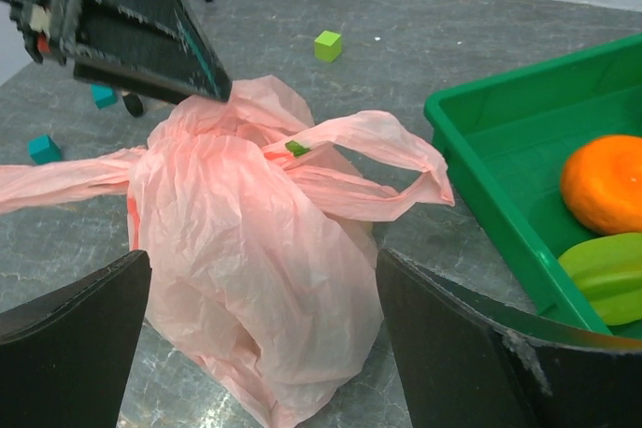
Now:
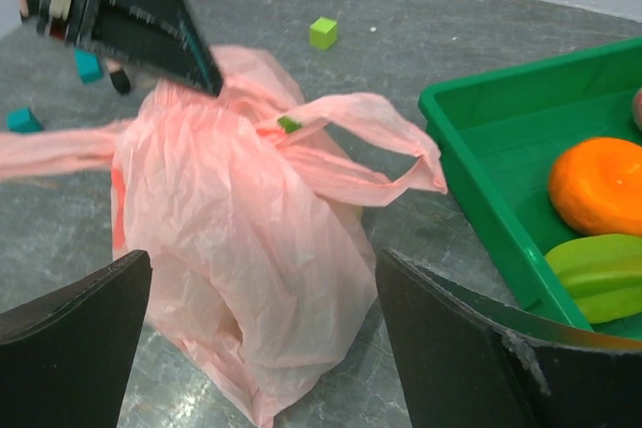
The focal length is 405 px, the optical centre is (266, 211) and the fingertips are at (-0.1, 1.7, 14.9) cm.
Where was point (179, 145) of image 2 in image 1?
[189, 177]
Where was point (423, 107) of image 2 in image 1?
[429, 114]
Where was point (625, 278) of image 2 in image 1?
out of view
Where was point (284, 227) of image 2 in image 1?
[296, 250]
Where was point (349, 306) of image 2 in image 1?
[365, 321]
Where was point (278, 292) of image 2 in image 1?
[294, 312]
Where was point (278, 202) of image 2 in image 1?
[290, 226]
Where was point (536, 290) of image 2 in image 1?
[551, 293]
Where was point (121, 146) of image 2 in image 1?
[132, 179]
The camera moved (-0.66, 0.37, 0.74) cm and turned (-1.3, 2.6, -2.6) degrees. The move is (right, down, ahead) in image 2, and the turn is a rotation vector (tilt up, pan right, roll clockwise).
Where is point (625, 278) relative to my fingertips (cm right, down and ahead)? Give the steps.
In image 1: out of view, so can't triangulate
Estimated depth ≈ 25.8 cm
Right of the camera ≈ 23.2 cm
Down from the camera ≈ 4.3 cm
Offset = (right, down, depth) − fingertips = (23.2, 4.3, 25.8) − (-0.1, 1.7, 14.9) = (23.3, 2.6, 10.9) cm
Between the fingers? no
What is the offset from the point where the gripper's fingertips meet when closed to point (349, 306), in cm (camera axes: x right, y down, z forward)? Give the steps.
In image 1: (365, 321)
Lens distortion: too large to triangulate
Estimated depth ≈ 26.6 cm
Right of the camera = (x − centre x) × depth / focal length = (349 − 266) × 26.6 / 405 = 5.5 cm
Down from the camera = (y − centre y) × depth / focal length = (306 − 211) × 26.6 / 405 = 6.2 cm
Offset = (right, down, depth) − fingertips = (5.5, 6.2, 26.6) − (-0.1, 1.7, 14.9) = (5.6, 4.5, 11.7) cm
Between the fingers? no
